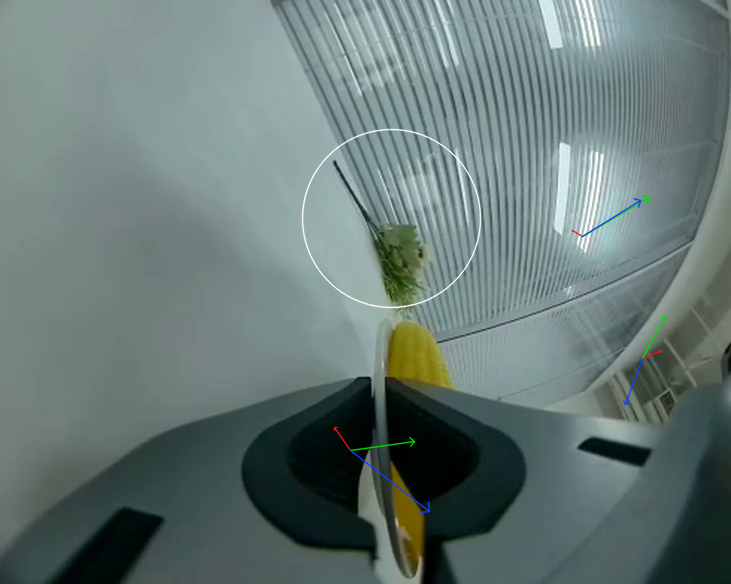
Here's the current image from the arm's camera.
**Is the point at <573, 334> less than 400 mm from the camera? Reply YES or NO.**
NO

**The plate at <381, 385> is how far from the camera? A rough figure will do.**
102 mm

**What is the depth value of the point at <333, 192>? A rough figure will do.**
256 mm

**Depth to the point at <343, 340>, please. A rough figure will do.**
171 mm

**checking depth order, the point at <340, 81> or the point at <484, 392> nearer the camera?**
the point at <340, 81>

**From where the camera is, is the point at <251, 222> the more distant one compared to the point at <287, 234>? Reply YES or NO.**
NO

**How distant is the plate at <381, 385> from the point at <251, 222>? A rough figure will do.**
100 mm

